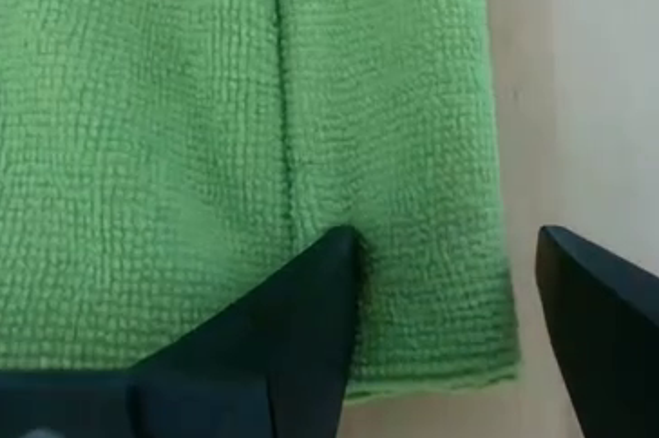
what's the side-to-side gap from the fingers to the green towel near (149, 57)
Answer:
5.5 cm left.
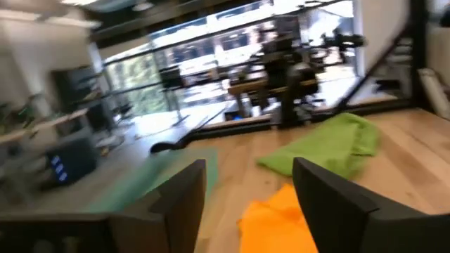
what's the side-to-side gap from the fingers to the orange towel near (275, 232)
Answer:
5.7 cm right.
